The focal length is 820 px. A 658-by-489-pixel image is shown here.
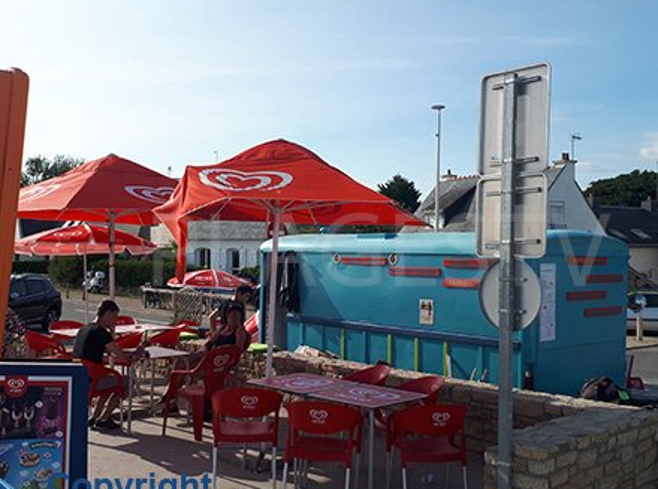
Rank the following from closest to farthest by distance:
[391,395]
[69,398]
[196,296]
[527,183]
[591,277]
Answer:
[69,398] < [527,183] < [391,395] < [591,277] < [196,296]

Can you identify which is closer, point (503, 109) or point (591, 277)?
point (503, 109)

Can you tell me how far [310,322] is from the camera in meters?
12.8

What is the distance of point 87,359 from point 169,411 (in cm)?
154

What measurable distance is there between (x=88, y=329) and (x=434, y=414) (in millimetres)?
4325

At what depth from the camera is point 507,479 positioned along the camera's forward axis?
5.58 metres

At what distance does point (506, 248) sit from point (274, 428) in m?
2.62

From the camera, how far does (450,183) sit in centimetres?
4901

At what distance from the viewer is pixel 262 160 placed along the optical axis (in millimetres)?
8733

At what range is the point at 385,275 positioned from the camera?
1158 centimetres

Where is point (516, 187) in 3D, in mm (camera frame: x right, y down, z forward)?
(1316, -398, 5745)

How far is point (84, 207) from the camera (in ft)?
31.7

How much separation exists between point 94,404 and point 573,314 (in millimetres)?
5886

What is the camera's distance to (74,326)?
535 inches

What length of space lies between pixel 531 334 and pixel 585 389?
117 centimetres

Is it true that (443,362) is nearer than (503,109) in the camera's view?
No

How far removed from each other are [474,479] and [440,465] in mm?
485

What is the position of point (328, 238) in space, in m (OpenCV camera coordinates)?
(-0.01, -0.09, 12.82)

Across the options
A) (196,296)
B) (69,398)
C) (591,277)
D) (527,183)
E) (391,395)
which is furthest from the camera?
(196,296)

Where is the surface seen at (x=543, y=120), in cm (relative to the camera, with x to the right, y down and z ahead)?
(147, -85, 562)

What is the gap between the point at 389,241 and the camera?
38.4 feet

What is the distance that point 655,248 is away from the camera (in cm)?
5159
